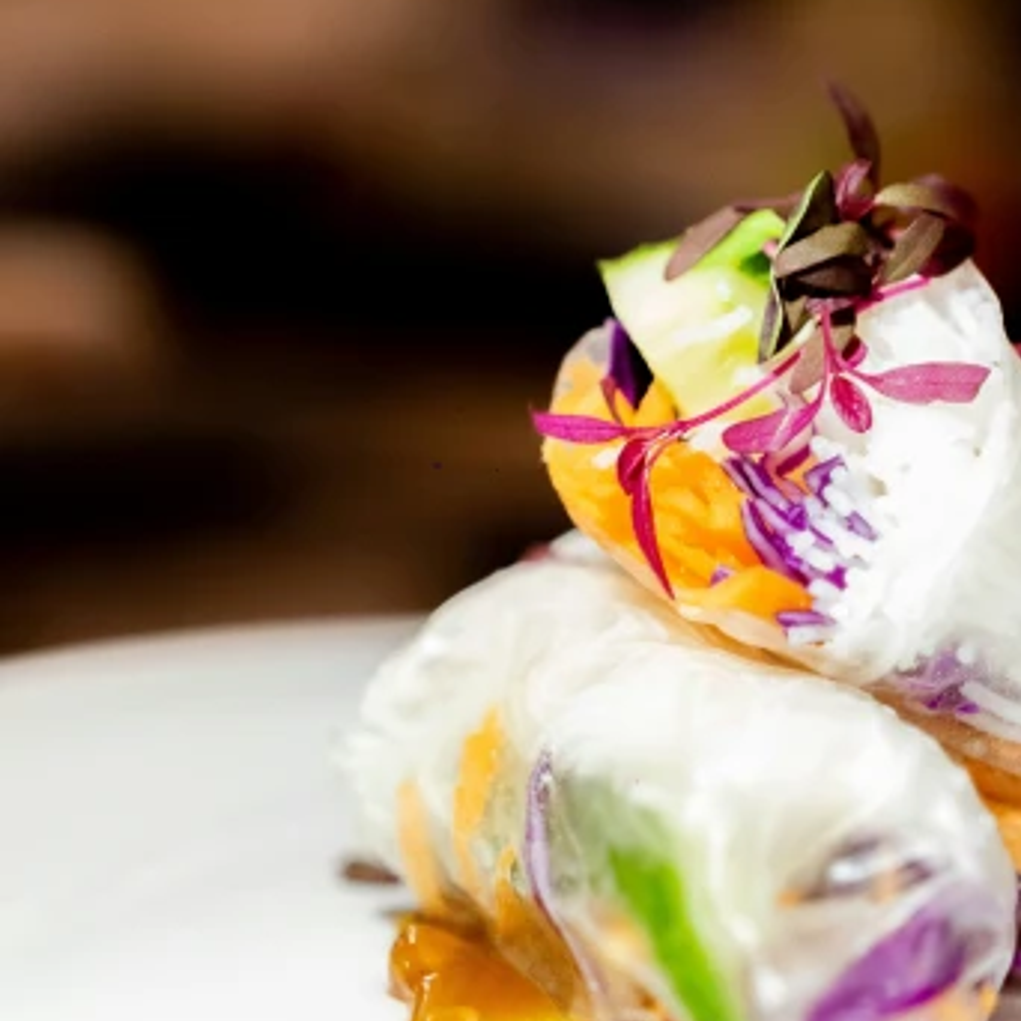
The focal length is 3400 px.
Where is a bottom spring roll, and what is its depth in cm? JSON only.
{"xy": [691, 843], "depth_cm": 27.5}
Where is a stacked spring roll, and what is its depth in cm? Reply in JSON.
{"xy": [935, 565], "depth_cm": 29.4}
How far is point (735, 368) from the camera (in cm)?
31.1
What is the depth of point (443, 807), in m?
0.31
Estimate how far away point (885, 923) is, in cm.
27.1
